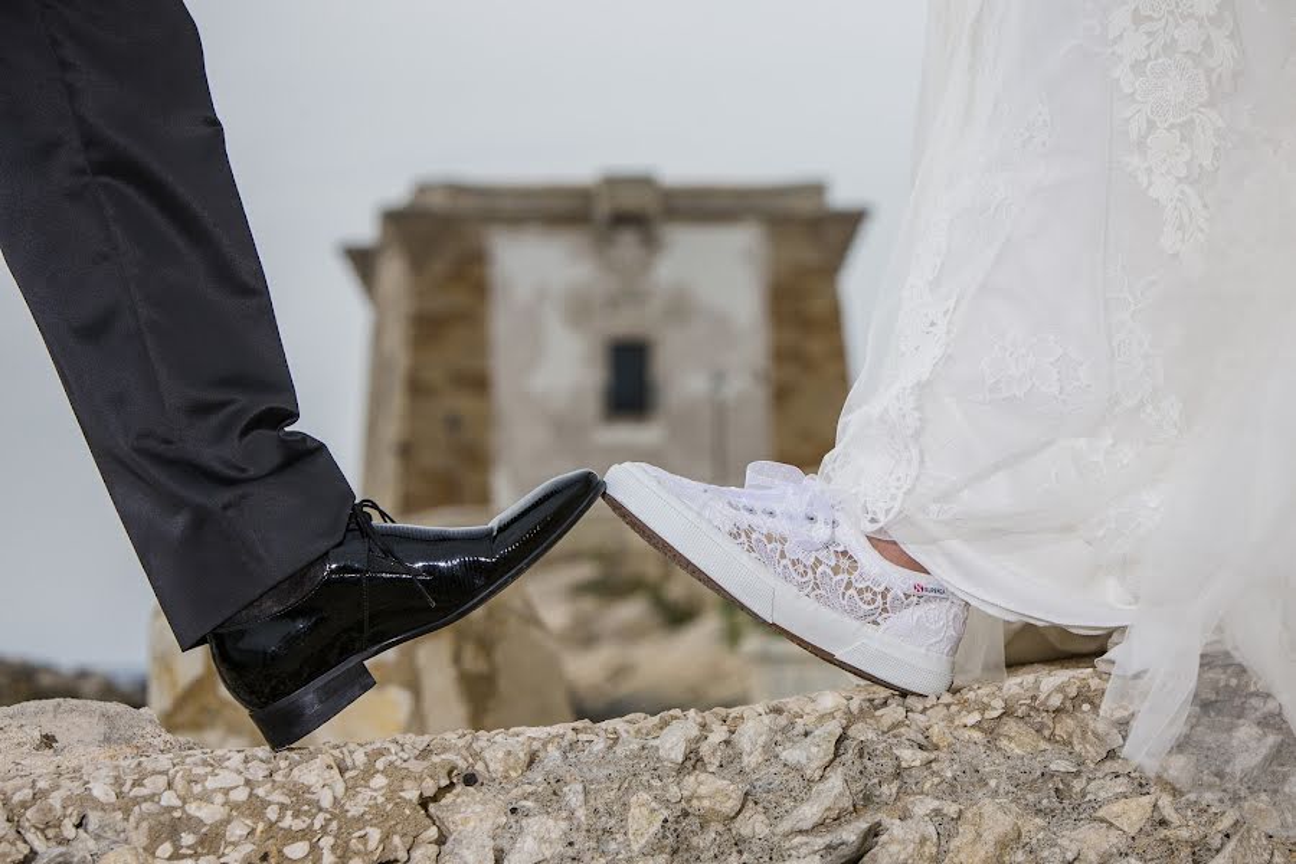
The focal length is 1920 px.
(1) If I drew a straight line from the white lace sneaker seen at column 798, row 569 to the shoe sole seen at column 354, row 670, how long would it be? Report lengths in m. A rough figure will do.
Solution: 0.3 metres
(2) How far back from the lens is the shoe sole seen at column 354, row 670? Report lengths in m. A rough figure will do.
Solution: 1.3 metres
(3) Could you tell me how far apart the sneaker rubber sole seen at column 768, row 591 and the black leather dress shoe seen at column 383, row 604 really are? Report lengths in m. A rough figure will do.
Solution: 0.3 metres
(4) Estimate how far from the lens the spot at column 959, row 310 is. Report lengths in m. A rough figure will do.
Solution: 1.3 metres
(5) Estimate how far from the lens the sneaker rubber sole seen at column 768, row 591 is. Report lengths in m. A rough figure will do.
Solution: 1.3 metres
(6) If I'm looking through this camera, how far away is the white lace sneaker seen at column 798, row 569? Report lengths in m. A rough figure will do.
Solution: 1.3 metres
